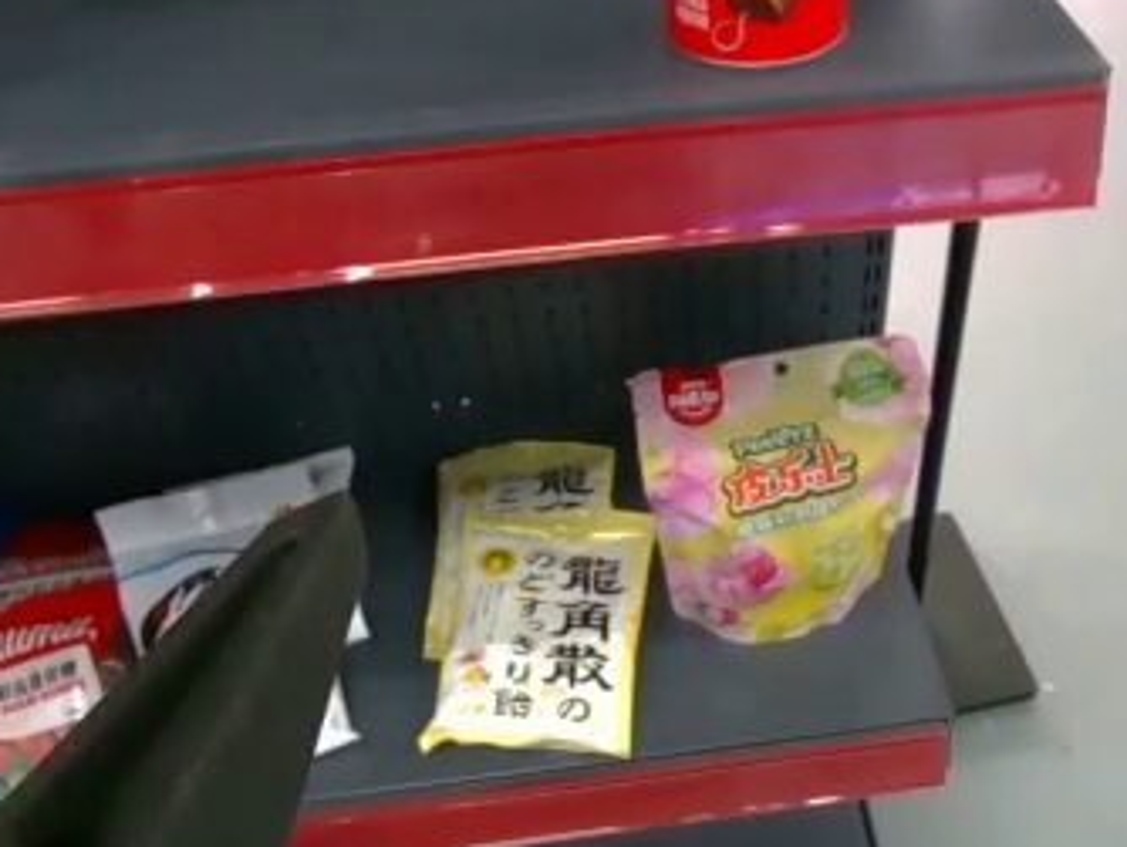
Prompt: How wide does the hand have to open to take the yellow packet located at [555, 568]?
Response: 119 mm

